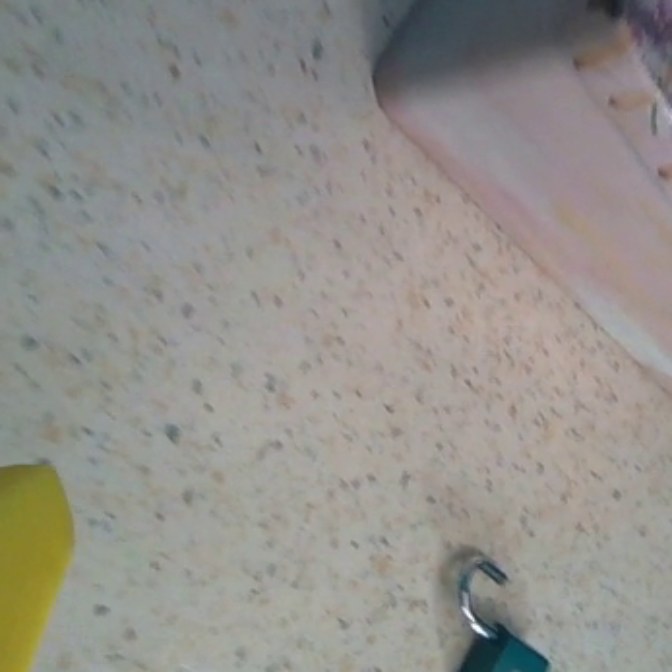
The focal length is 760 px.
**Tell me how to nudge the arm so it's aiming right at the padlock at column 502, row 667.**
1 inch right; 6 inches down.

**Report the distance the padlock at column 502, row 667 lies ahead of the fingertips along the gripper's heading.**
3 inches.

